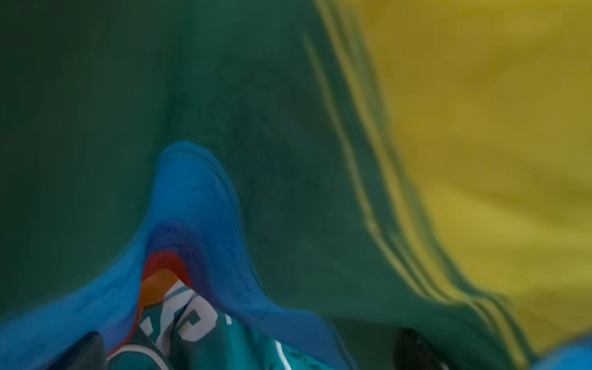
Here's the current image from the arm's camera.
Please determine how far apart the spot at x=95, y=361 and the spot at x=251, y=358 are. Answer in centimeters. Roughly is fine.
Around 21 cm

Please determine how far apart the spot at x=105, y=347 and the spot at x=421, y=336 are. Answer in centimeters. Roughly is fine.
Around 10 cm

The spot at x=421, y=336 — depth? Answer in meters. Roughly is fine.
Around 0.09 m

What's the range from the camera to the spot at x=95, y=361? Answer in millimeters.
Around 82 mm

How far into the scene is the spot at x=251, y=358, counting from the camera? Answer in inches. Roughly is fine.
Around 11 in

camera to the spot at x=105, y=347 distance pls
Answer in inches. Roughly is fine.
Around 4 in

